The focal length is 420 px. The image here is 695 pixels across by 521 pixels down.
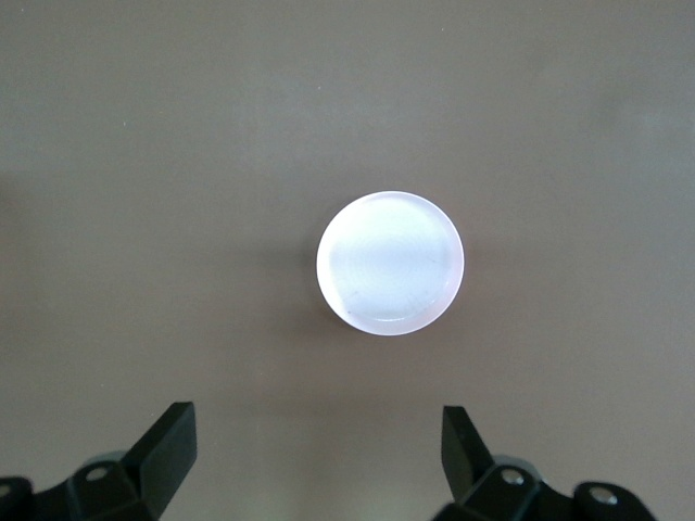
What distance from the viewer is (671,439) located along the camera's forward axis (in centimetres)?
60.0

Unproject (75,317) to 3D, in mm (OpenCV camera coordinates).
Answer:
(-367, 74, 556)

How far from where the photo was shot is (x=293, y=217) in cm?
53.5

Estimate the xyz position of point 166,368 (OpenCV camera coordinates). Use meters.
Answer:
(-0.251, 0.145, 0.571)

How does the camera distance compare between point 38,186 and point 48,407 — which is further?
point 48,407

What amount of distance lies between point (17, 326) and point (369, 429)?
0.497 m

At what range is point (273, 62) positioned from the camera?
50.0 centimetres

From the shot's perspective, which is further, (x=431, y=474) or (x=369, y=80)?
(x=431, y=474)

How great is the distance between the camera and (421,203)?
1.707 feet

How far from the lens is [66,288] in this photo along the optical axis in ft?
1.798

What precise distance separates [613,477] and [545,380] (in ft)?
0.624

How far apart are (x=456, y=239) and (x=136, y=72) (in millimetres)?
439

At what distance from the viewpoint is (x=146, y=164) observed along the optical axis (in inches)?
20.46

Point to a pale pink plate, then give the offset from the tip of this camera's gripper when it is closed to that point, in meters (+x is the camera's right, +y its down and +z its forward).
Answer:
(391, 263), offset (0.064, -0.059, 0.381)

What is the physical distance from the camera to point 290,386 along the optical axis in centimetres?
57.9

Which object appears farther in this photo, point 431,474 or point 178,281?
point 431,474

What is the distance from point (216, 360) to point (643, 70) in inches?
25.80

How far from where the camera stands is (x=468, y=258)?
1.797 ft
